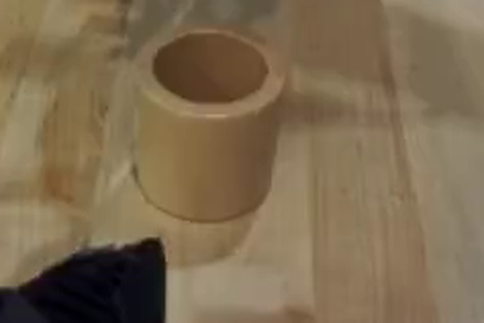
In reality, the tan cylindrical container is 2.0 inches wide.
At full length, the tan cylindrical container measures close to 3.0 inches.
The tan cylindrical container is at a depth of 12.1 inches.
